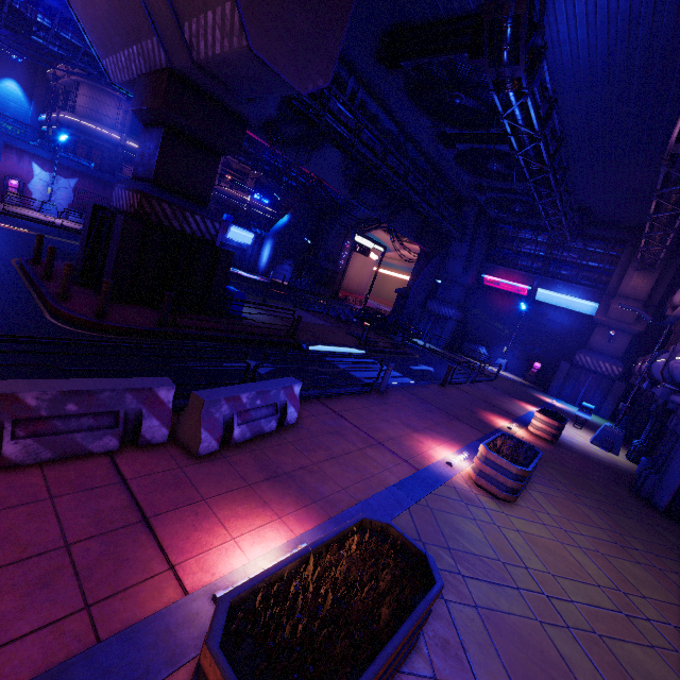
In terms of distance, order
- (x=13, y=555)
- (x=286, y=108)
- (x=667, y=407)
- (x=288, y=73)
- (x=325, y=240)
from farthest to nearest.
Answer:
(x=325, y=240)
(x=286, y=108)
(x=667, y=407)
(x=288, y=73)
(x=13, y=555)

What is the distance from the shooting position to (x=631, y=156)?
15.6 metres

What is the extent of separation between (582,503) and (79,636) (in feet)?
32.6

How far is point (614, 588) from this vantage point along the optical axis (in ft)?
18.0

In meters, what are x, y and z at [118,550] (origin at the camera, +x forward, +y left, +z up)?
(3.35, 2.18, -2.08)

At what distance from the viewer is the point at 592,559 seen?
6.07 m

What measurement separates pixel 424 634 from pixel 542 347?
31085mm

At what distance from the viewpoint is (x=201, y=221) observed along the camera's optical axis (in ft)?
42.2

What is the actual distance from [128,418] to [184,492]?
1.34 m

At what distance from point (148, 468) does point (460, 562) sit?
4.53 meters

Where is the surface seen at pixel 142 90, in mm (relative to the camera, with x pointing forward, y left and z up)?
(11625, 6739, 8519)

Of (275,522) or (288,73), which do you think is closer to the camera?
(275,522)

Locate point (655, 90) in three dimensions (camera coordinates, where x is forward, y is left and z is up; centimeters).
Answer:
(1172, -1086, 859)

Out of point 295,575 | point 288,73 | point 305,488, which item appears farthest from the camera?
point 288,73

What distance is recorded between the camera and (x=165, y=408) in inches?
199

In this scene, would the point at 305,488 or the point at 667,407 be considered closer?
the point at 305,488

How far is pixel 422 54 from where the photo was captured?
12305 mm

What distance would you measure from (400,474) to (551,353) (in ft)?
92.8

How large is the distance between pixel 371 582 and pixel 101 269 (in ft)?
43.2

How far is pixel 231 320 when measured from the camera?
14.1 m

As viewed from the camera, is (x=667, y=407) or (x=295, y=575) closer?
(x=295, y=575)

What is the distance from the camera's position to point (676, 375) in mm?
9680

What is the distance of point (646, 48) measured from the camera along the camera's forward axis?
407 inches
